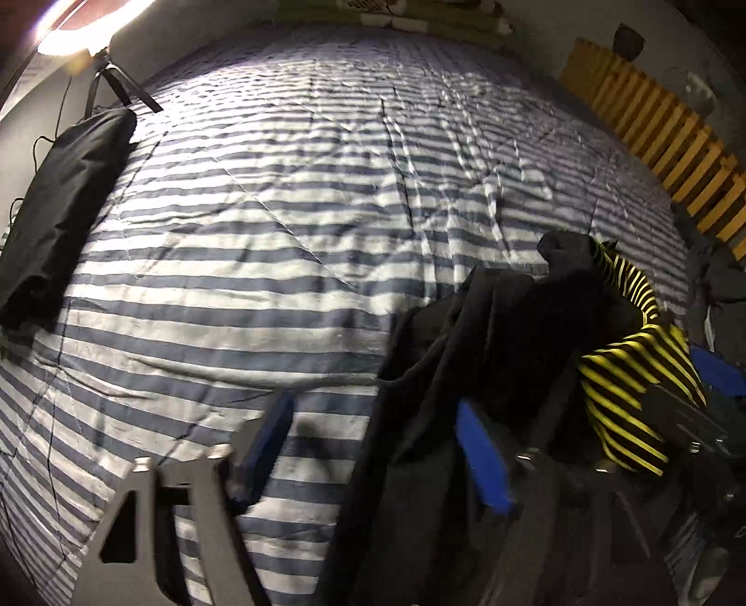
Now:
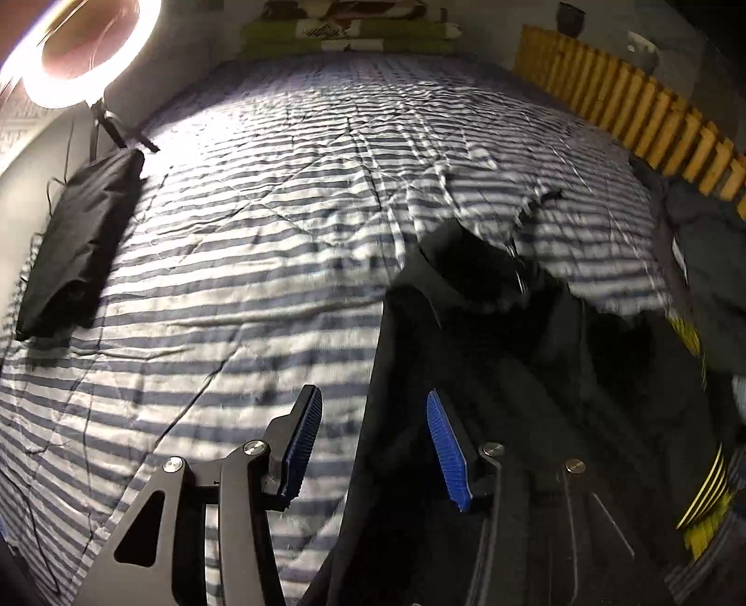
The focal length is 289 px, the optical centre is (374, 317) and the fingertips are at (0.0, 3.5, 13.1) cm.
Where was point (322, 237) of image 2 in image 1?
[331, 268]
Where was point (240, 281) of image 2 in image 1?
[217, 319]
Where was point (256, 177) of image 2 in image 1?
[258, 162]
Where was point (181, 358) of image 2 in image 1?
[143, 407]
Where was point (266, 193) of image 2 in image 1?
[267, 186]
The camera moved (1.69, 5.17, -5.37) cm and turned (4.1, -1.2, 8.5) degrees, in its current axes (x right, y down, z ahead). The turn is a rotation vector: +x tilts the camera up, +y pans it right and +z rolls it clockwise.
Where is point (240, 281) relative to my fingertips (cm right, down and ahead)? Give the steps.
In image 1: (217, 319)
Lens distortion: large, but it has little effect on this depth
With the camera's turn undone = (217, 319) rotated by (-4.1, 1.2, -8.5) degrees = (227, 362)
Disparity in y = 362 − 281 = 81 px
Pixels from centre = 362 − 317 = 45 px
Depth = (focal length × move down − pixels from centre × move ahead) ÷ disparity = (289 × 5.17 − 45 × (-5.37)) ÷ 81 = (1494.13 − (-241.65)) ÷ 81 = 1735.78 ÷ 81 = 21.4 cm
Right of the camera ≈ -10.8 cm
Down from the camera ≈ -2.9 cm
Offset = (right, down, depth) − fingertips = (-10.8, -2.9, 21.4) − (0.0, 3.5, 13.1) = (-10.8, -6.4, 8.3) cm
Between the fingers? no
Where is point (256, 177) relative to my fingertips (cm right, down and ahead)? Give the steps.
In image 1: (258, 162)
Lens distortion: too large to triangulate
Depth by eye ≈ 27.3 cm
Right of the camera ≈ -13.0 cm
Down from the camera ≈ -15.5 cm
Offset = (right, down, depth) − fingertips = (-13.0, -15.5, 27.3) − (0.0, 3.5, 13.1) = (-13.0, -19.0, 14.2) cm
Between the fingers? no
